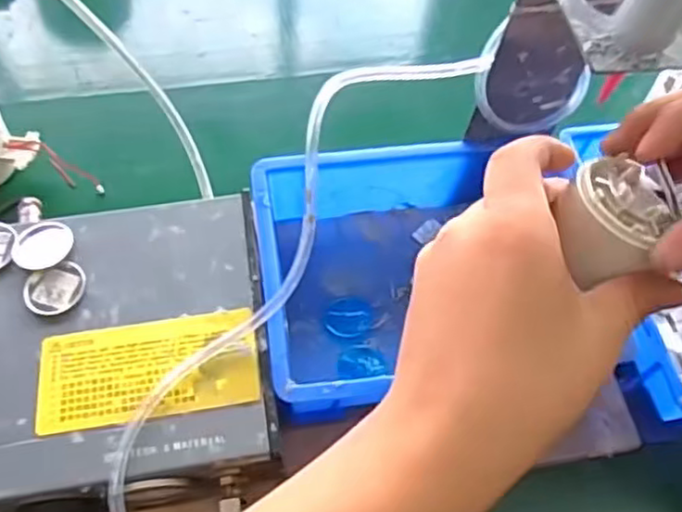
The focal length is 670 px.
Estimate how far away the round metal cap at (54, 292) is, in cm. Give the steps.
Opposite edges: (22, 288), (85, 288)
Real span: about 3.3 cm
Span in pixels = 85 - 22 = 63 px
Distance from the camera = focal length * real span / span in pixels = 670 * 3.3 / 63 = 35.1 cm
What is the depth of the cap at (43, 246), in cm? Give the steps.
Opposite edges: (12, 245), (73, 245)
Real span: about 3.4 cm
Span in pixels = 73 - 12 = 61 px
Distance from the camera = focal length * real span / span in pixels = 670 * 3.4 / 61 = 37.3 cm
